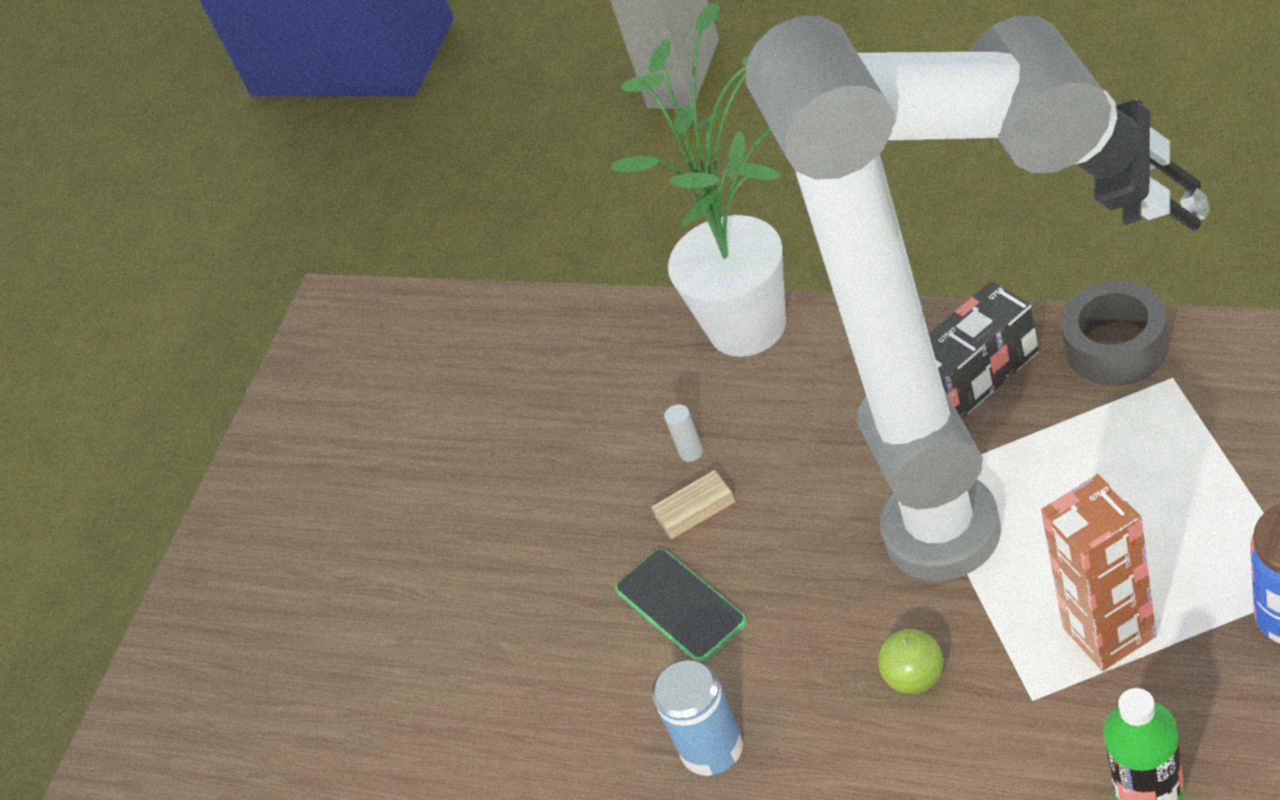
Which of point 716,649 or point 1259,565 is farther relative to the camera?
point 716,649

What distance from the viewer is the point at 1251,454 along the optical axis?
6.934 feet

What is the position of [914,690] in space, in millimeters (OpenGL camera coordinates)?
(274, -290, -2005)

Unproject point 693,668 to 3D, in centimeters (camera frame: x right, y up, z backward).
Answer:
(5.3, -26.4, -197.5)

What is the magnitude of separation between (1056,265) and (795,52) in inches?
66.92

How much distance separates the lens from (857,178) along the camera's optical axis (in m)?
1.71

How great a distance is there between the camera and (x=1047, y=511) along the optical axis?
6.180 ft

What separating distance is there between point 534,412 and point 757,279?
0.33m

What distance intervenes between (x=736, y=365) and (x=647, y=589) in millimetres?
329

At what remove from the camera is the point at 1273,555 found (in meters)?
1.87

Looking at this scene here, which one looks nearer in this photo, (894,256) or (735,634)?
(894,256)

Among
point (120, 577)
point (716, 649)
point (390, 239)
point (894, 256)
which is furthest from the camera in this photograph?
point (390, 239)

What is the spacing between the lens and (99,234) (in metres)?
3.97

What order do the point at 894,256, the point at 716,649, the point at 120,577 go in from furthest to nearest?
the point at 120,577
the point at 716,649
the point at 894,256

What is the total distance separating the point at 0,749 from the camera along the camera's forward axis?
3.19 metres

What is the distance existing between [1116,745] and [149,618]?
1.15 metres

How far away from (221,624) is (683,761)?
2.022 ft

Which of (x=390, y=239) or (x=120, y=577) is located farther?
(x=390, y=239)

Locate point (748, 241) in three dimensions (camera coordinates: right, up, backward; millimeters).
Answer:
(126, 184, -2337)

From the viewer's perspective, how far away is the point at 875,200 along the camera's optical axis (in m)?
1.74

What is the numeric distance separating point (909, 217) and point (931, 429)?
1.50 metres

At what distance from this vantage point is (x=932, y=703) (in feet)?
6.63

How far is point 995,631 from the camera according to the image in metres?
2.06
